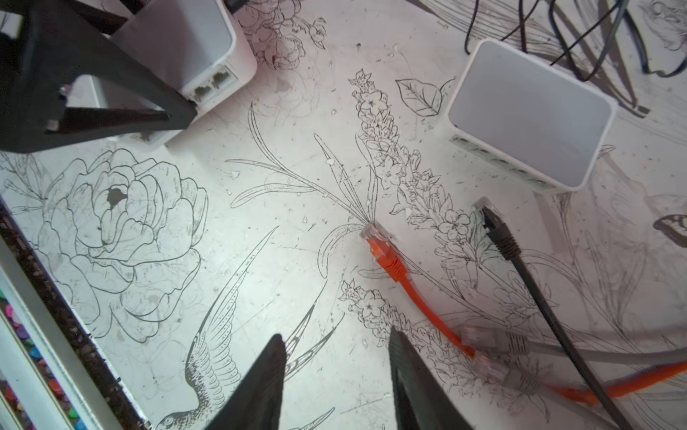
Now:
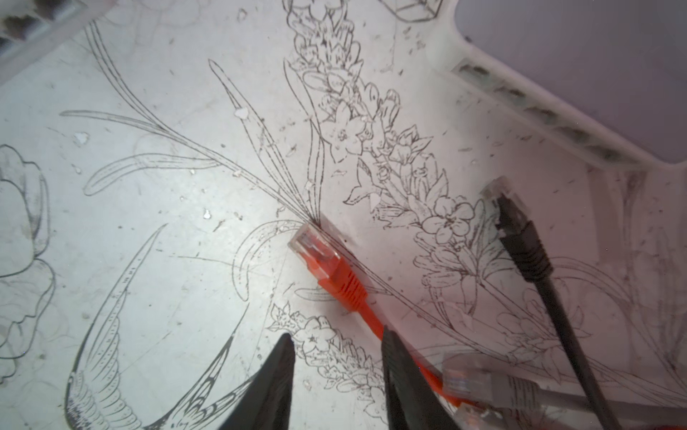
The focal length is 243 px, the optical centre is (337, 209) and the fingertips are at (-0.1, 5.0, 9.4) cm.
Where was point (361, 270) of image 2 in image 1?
[401, 257]
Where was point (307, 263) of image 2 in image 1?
[370, 246]
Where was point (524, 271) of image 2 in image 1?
[503, 253]
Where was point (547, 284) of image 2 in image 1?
[518, 259]
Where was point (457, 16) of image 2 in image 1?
[449, 114]
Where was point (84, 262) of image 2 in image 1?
[221, 251]
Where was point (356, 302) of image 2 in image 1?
[400, 275]
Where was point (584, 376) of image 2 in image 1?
[554, 327]
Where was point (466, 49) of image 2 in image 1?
[455, 130]
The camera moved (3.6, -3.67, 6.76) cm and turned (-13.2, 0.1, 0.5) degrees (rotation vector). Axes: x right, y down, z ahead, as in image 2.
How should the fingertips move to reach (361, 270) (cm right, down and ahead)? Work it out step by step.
In image 1: (401, 257)
Lens distortion: small
Corrected for the turn = (401, 257) rotated by (13.2, -0.1, -0.5) degrees = (400, 200)
Shift in y = 200 - 270 = -70 px
Pixels from centre = 200 - 209 = -9 px
Depth = (focal length * move down - pixels from centre * move ahead) / shift = (243 * (-3.67) - (-9) * 6.76) / (-70) = (-891.81 - (-60.84)) / (-70) = -830.97 / (-70) = 11.9 cm
Right of the camera ≈ 1.2 cm
Down from the camera ≈ 2.8 cm
Offset = (right, down, depth) - fingertips = (1.2, 2.8, 11.9) - (-0.1, 5.0, 9.4) = (1.3, -2.2, 2.5) cm
Would the fingertips close on that exact spot? no
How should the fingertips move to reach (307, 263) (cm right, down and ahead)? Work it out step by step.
In image 1: (370, 246)
Lens distortion: small
Corrected for the turn = (370, 246) rotated by (13.2, -0.1, -0.5) degrees = (369, 189)
Shift in y = 189 - 263 = -74 px
Pixels from centre = 189 - 209 = -20 px
Depth = (focal length * move down - pixels from centre * move ahead) / shift = (243 * (-3.67) - (-20) * 6.76) / (-74) = (-891.81 - (-135.2)) / (-74) = -756.61 / (-74) = 10.2 cm
Right of the camera = (x - centre x) * depth / focal length = (307 - 337) * 10.2 / 243 = -1.3 cm
Down from the camera = (y - centre y) * depth / focal length = (263 - 209) * 10.2 / 243 = 2.3 cm
Offset = (right, down, depth) - fingertips = (-1.3, 2.3, 10.2) - (-0.1, 5.0, 9.4) = (-1.2, -2.7, 0.8) cm
Would the fingertips close on that exact spot? no
